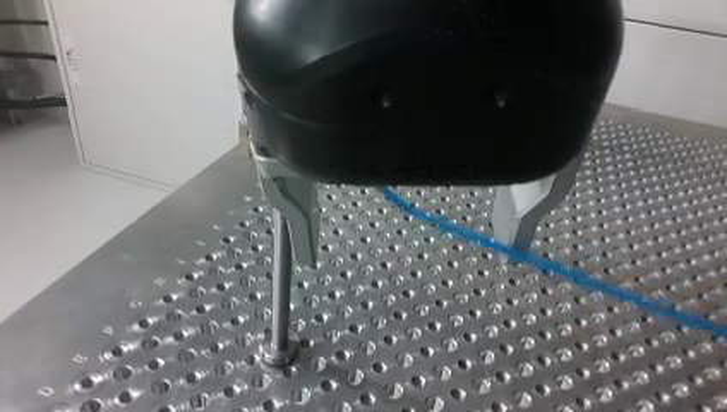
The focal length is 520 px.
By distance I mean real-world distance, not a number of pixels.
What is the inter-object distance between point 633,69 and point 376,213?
0.85 meters

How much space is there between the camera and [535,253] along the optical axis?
1.188ft

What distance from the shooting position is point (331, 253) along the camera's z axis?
335 mm

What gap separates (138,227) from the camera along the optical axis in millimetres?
334

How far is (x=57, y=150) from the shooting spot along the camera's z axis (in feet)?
5.79

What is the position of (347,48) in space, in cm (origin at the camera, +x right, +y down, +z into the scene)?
(-0.3, -2.4, 7.4)

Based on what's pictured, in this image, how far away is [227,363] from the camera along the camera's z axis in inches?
10.04

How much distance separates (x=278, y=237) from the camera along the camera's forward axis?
223 mm

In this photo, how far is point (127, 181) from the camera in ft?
5.44

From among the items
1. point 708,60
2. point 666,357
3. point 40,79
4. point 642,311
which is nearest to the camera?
point 666,357

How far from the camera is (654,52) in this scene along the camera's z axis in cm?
99.3

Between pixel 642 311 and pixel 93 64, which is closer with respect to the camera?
pixel 642 311

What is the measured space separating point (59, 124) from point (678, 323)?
2105mm

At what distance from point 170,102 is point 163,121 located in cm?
7.0

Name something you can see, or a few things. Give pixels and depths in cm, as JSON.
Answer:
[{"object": "post", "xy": [280, 290], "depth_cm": 23.7}]

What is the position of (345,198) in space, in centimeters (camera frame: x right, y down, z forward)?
(-1.7, -1.5, 39.2)

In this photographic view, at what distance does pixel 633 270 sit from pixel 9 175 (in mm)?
1788

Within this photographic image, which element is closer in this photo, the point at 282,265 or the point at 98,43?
the point at 282,265
